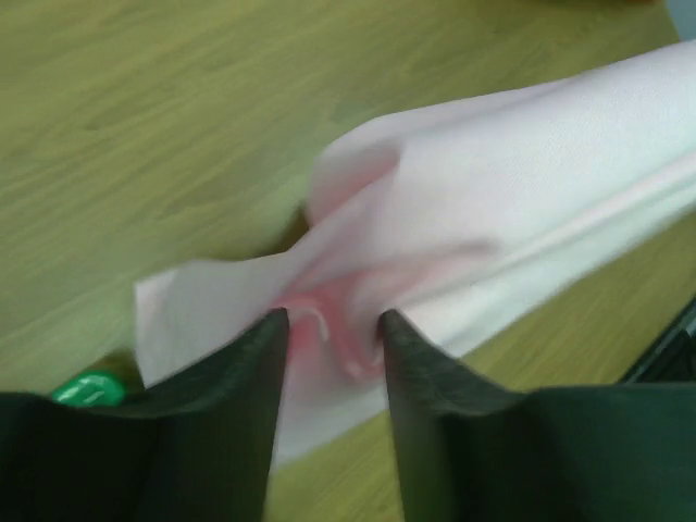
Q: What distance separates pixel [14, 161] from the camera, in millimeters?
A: 338 millimeters.
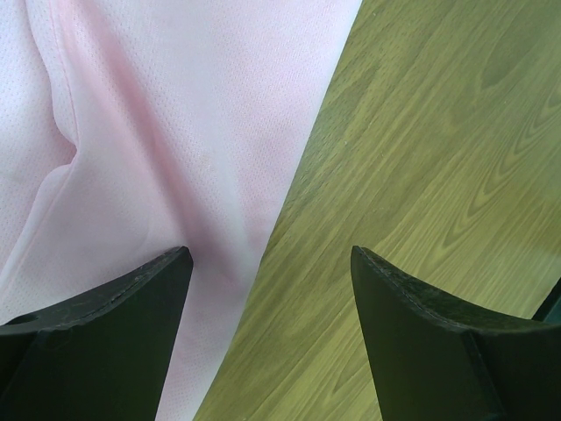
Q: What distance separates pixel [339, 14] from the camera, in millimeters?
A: 152 millimeters.
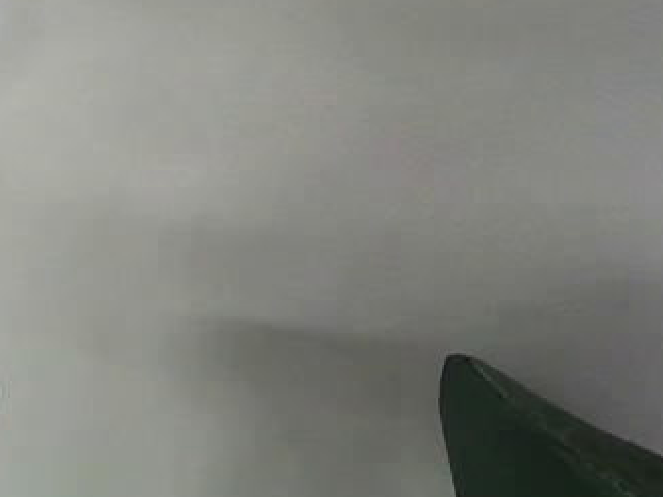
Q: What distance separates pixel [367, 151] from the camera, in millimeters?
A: 167 millimeters.
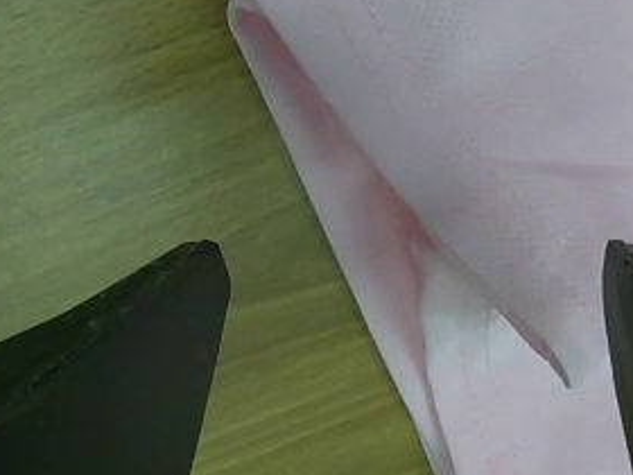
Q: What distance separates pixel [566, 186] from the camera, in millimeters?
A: 192 millimeters.
